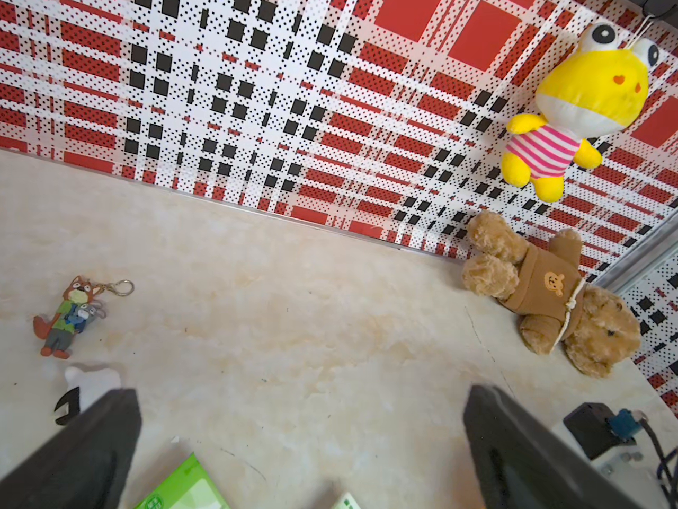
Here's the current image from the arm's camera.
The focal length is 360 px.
Estimate the straight-line distance from the gripper tips to the small white plush.
Answer: Around 0.286 meters
Quick one: is the green packet at column 184, row 502 leftward of the tool tip? Reply YES or NO.
Answer: YES
How far is the fingertip position from the fox keychain at column 78, row 307?
Answer: Around 0.339 meters
What distance along the pointing axis separates the jaws from the green packet at column 184, row 502?
Answer: Around 0.080 meters
which way in the cam pic up or down so the jaws face the green packet at column 184, row 502
Answer: Down
